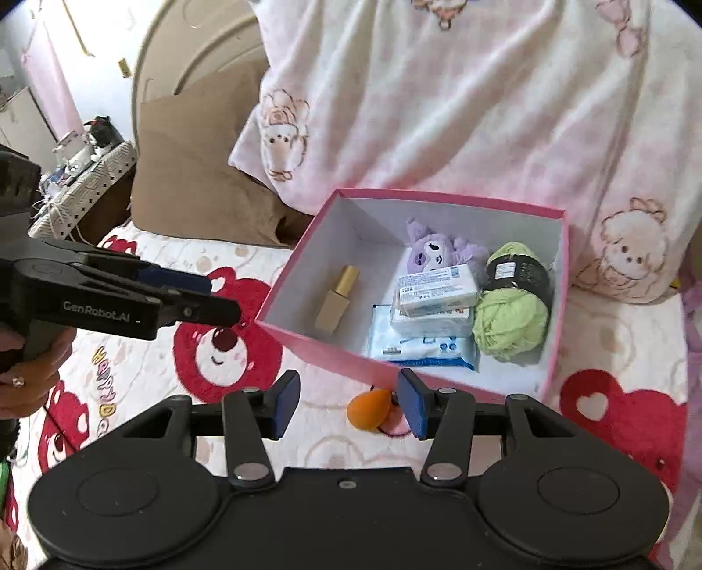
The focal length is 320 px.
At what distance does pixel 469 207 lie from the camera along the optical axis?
0.333 metres

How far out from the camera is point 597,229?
0.897ft

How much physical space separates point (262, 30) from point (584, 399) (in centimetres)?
60.6

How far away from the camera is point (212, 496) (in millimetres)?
49

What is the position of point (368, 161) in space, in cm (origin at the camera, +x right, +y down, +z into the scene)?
(2.6, -18.2, 38.7)

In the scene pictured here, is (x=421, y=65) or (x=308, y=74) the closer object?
(x=421, y=65)

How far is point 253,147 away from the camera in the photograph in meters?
0.450

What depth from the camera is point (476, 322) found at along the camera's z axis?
12.29 inches

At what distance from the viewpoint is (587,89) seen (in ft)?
0.647

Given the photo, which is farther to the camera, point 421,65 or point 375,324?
point 375,324

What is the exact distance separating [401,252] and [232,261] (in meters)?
0.301

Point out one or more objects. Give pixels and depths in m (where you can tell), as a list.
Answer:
- orange sponge [368, 410]: 0.328 m
- pink box [386, 359]

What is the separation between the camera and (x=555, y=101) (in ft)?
0.744

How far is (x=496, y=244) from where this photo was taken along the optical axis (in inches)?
14.06

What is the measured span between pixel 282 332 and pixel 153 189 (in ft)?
1.983

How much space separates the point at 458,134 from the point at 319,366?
31.4 cm

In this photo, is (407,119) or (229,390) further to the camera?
(229,390)

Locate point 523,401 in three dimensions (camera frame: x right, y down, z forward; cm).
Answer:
(5.2, 2.8, 8.6)
